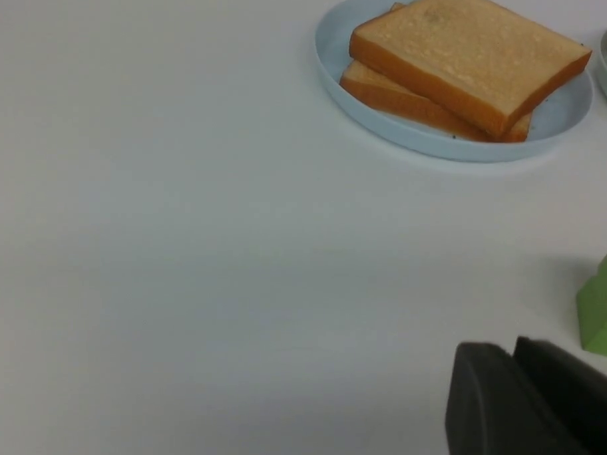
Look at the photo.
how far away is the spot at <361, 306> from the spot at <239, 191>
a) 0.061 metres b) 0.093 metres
b) 0.093 metres
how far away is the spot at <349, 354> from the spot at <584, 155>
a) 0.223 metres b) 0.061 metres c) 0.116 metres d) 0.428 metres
a) 0.223 metres
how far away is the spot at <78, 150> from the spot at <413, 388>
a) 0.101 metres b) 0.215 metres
b) 0.215 metres
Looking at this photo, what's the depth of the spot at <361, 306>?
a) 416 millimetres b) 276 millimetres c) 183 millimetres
b) 276 millimetres
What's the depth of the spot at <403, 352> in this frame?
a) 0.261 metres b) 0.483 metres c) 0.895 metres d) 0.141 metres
a) 0.261 metres
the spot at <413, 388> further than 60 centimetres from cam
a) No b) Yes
a) No
